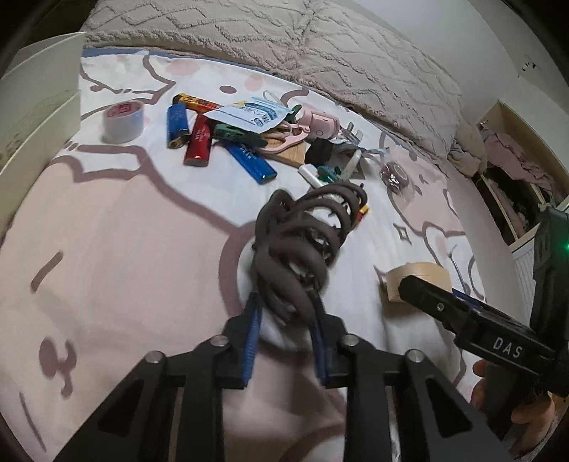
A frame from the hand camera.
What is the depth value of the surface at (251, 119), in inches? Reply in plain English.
The surface at (251, 119) has a depth from the camera of 7.4 inches.

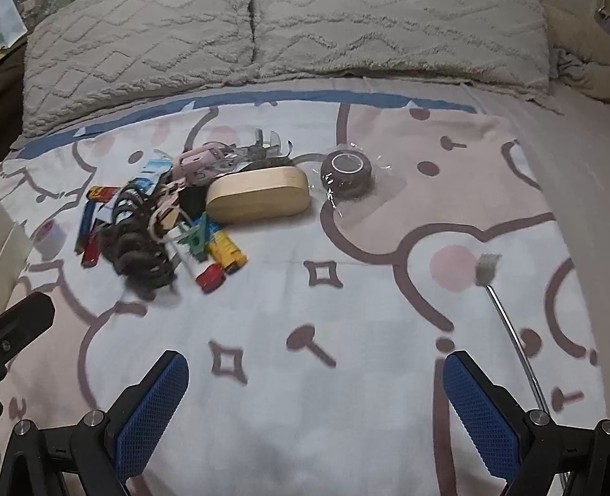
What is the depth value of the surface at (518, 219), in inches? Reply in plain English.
The surface at (518, 219) has a depth from the camera of 8.9 inches.

